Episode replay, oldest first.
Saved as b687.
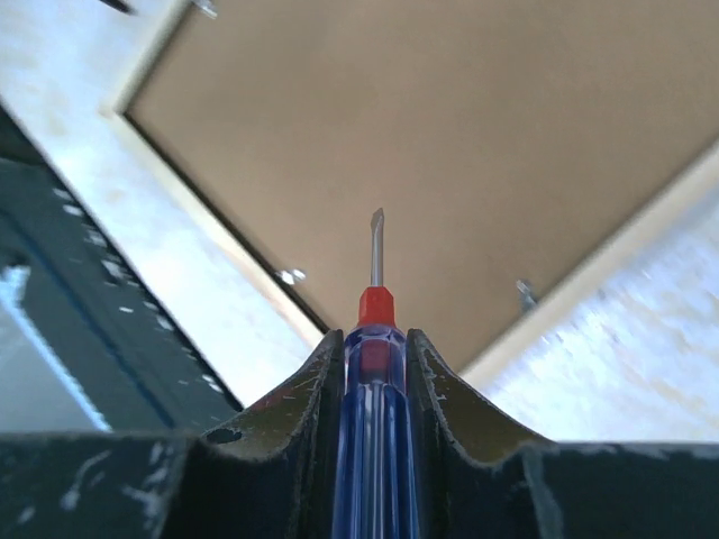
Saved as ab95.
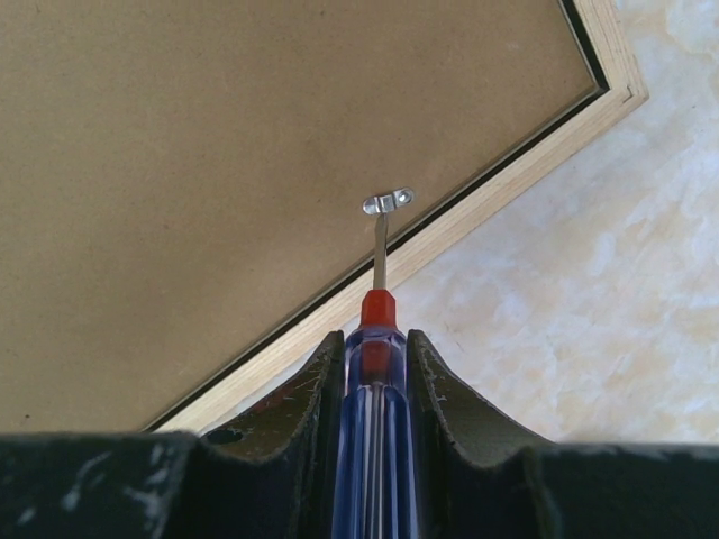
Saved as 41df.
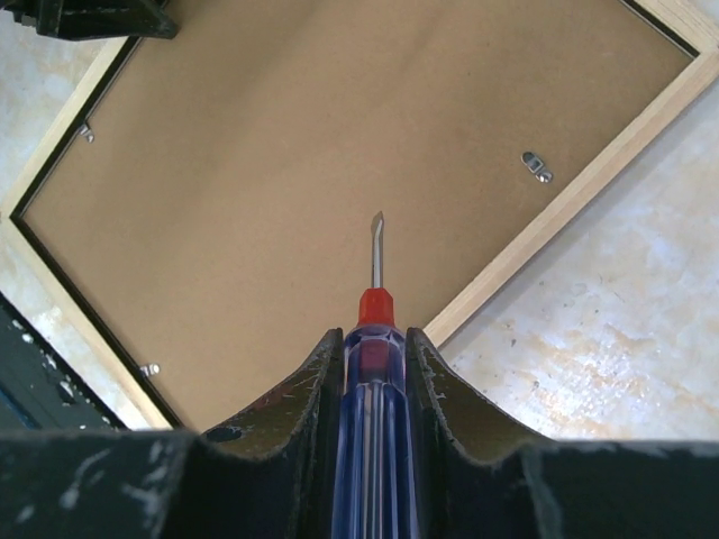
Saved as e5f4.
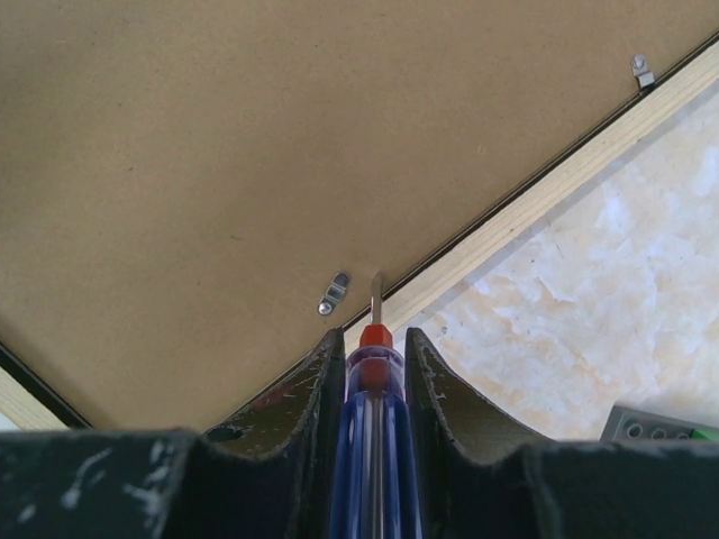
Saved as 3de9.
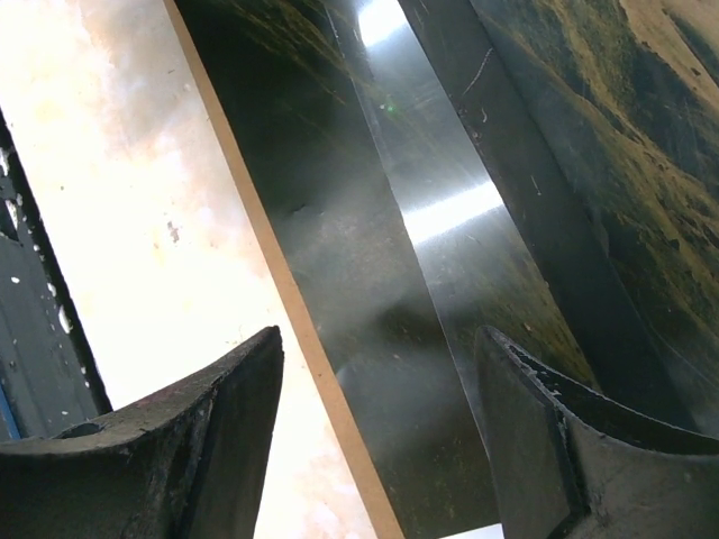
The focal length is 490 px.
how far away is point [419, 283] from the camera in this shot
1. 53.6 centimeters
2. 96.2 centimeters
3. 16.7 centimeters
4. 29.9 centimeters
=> 3
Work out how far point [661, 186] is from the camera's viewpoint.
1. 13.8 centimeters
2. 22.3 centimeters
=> 1
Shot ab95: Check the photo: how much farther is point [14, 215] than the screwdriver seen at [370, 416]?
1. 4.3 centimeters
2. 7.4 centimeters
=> 2
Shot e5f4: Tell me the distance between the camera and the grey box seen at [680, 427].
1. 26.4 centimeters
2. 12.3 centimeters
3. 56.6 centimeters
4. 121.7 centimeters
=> 1
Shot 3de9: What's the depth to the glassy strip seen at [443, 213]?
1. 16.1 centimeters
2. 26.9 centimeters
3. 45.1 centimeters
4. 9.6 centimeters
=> 1
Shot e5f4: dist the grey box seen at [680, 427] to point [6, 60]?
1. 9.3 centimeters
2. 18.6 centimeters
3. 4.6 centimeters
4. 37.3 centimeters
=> 4
